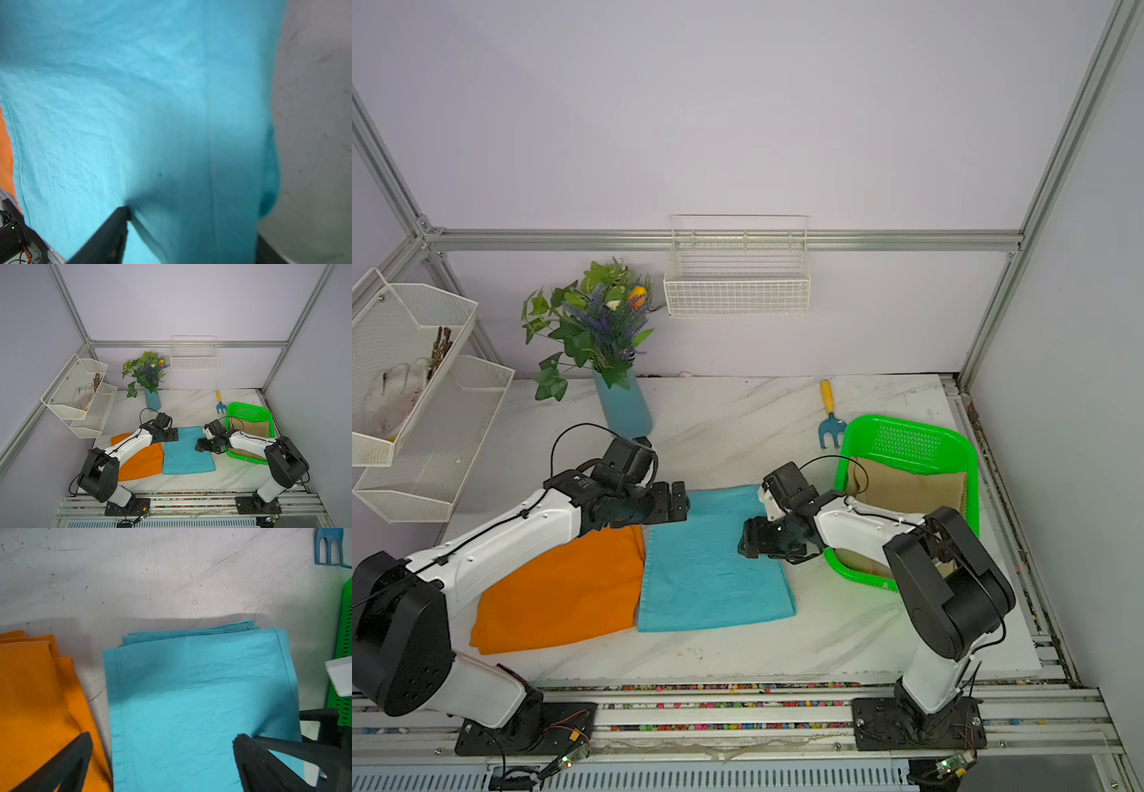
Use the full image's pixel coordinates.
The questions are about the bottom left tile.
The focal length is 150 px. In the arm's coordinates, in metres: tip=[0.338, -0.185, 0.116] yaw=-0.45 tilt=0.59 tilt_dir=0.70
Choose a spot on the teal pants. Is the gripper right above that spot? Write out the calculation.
Teal pants: at (185, 700)
Spot straight below the gripper: (150, 712)
Offset right in the picture ~ 0.040 m
Offset up in the picture ~ 0.012 m
Picture right, in the arm's axes = (cos(yaw), sin(yaw)) = (cos(-0.45), sin(-0.45)) = (0.900, -0.435)
Picture up, in the arm's axes = (-sin(yaw), cos(yaw)) = (0.435, 0.900)
Move = offset right * picture right + offset up * picture up = 0.040 * (0.900, -0.435) + 0.012 * (0.435, 0.900) = (0.041, -0.007) m
Target = tip + move = (0.338, -0.185) + (0.041, -0.007) = (0.379, -0.192) m
Distance to move = sqrt(0.041**2 + (-0.007)**2) = 0.042 m
Lined up (within 0.02 m)? 0.042 >= 0.02, so no
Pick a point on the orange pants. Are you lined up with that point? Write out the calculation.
Orange pants: at (14, 700)
Spot straight below the gripper: (150, 712)
Offset right in the picture ~ -0.114 m
Offset up in the picture ~ 0.020 m
Picture right, in the arm's axes = (cos(yaw), sin(yaw)) = (cos(-0.45), sin(-0.45)) = (0.900, -0.435)
Picture up, in the arm's axes = (-sin(yaw), cos(yaw)) = (0.435, 0.900)
Move = offset right * picture right + offset up * picture up = -0.114 * (0.900, -0.435) + 0.020 * (0.435, 0.900) = (-0.094, 0.068) m
Target = tip + move = (0.338, -0.185) + (-0.094, 0.068) = (0.244, -0.117) m
Distance to move = sqrt((-0.094)**2 + 0.068**2) = 0.116 m
Lined up (within 0.02 m)? 0.116 >= 0.02, so no
